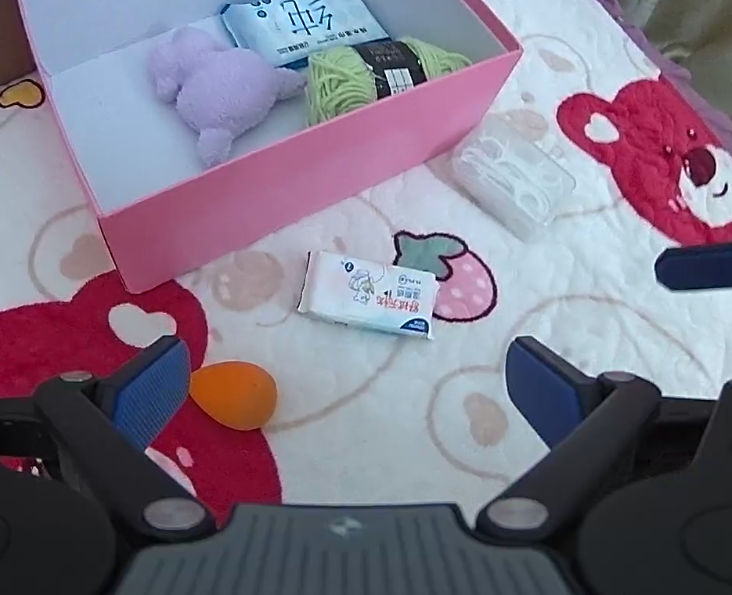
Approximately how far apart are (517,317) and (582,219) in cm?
11.0

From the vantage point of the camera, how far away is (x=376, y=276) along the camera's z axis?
380 mm

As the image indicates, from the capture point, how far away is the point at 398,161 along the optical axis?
0.406 metres

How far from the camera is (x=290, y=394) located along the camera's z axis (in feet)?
1.174

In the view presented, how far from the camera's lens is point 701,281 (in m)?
0.231

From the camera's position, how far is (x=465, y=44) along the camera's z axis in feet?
1.311

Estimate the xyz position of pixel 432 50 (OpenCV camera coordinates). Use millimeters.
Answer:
(48, -172, 385)

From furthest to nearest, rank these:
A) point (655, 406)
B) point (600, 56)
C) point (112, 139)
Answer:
point (600, 56), point (112, 139), point (655, 406)

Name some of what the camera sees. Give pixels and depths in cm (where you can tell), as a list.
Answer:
- pink box (304, 171): 33.2 cm
- green yarn ball (337, 86): 35.9 cm
- purple plush (220, 86): 37.7 cm
- blue wipes pack (298, 27): 43.3 cm
- orange egg-shaped sponge (232, 394): 32.7 cm
- clear plastic case (512, 175)

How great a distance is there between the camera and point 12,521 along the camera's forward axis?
6.5 centimetres

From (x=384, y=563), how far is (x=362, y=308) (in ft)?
1.002

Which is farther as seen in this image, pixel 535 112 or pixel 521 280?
pixel 535 112

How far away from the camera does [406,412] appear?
0.367 m

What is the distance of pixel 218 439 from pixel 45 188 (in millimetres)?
211

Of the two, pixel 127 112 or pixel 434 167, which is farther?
pixel 434 167

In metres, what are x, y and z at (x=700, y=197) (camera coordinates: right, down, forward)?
(0.317, -0.084, 0.485)

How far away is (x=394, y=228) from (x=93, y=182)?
21.6cm

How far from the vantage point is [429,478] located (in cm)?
35.2
